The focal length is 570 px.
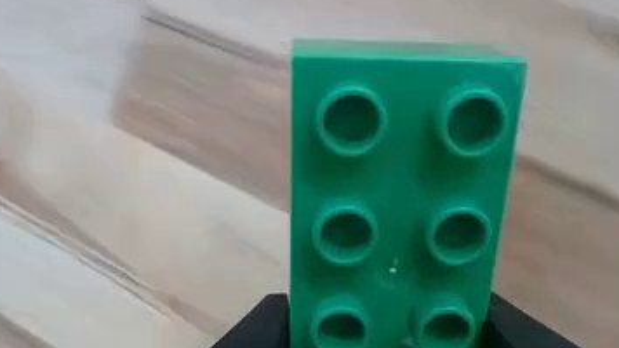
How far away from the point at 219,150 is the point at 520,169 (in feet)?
0.287

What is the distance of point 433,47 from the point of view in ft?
0.283

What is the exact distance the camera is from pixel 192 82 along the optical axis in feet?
0.574

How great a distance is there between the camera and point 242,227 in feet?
0.574

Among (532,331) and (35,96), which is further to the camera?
(35,96)

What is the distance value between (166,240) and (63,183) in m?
0.044

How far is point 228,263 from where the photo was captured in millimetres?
178

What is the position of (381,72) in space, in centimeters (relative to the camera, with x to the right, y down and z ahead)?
(1.0, -1.4, 7.8)

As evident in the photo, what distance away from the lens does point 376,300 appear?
8.8cm

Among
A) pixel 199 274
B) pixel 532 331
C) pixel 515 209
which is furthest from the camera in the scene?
pixel 199 274

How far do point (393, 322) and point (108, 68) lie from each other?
0.135 m

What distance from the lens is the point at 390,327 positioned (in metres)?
0.090

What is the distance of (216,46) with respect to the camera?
6.73 inches

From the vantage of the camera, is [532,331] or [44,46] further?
[44,46]

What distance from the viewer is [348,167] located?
0.268 ft

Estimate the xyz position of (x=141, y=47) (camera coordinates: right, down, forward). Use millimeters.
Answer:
(-52, -39, 179)

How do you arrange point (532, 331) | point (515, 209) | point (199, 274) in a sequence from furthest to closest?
point (199, 274) → point (515, 209) → point (532, 331)

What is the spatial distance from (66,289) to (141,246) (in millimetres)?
38

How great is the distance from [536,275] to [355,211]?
88 mm

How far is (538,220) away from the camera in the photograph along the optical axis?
146 millimetres

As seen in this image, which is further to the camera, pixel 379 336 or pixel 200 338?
pixel 200 338

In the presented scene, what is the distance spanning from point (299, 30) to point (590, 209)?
0.300ft

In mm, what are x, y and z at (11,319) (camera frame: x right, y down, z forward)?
(-114, 55, 212)
